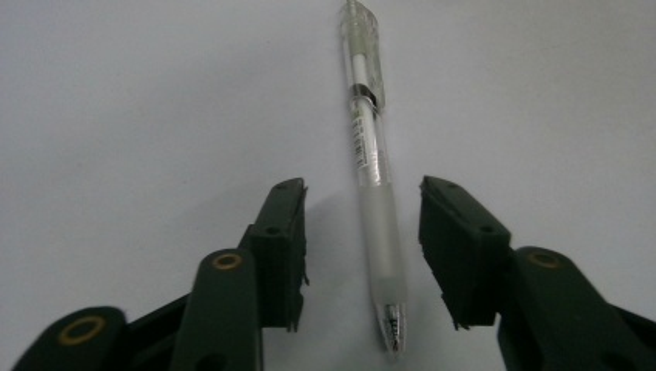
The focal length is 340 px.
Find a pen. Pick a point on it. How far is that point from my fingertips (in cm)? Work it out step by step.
Where the fingertips would meet: at (356, 207), depth ≈ 11.4 cm
Pen: at (358, 22), depth ≈ 14.8 cm
Ahead = object depth − fingertip depth = 14.8 − 11.4 = 3.4 cm
Right of the fingertips ≈ 0.4 cm
Down from the fingertips ≈ -8.0 cm
Total distance = √(ahead² + right² + down²) = √(3.4² + 0.4² + (-8.0)²) = 8.7 cm
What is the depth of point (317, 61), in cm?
14.8
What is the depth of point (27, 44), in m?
0.143
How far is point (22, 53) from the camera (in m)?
0.141
